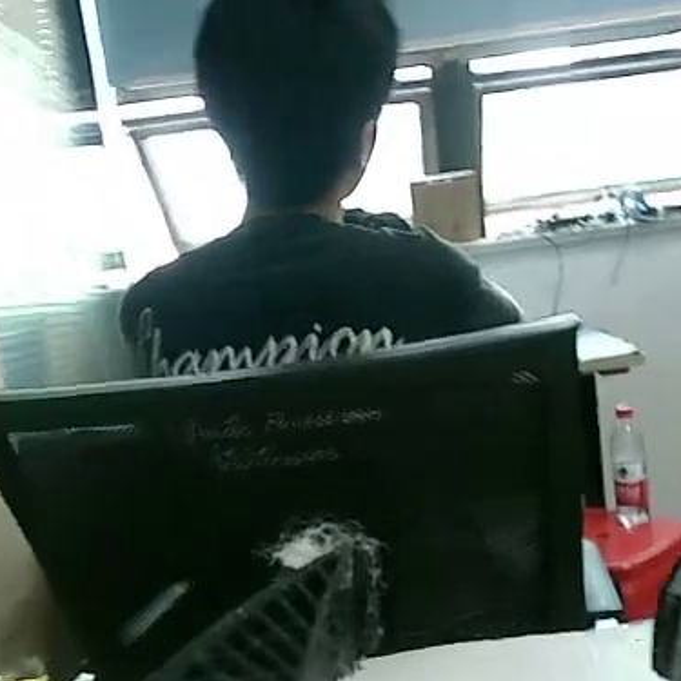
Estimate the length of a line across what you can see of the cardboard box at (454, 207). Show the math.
True span ≈ 16.4 cm
Edges: (415, 211), (482, 205)
Apparent span = sqrt((482 - 415)^2 + (211 - 205)^2) = 67 px
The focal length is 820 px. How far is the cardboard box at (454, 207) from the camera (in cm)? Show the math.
Depth = focal length * true span / apparent span = 820 * 16.4 / 67 = 200.7 cm
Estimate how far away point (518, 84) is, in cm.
202.9
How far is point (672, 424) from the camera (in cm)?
220.8
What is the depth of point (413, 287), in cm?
85.7
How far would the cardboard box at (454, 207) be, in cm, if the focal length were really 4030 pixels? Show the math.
Depth = focal length * true span / apparent span = 4030 * 16.4 / 67 = 986.4 cm
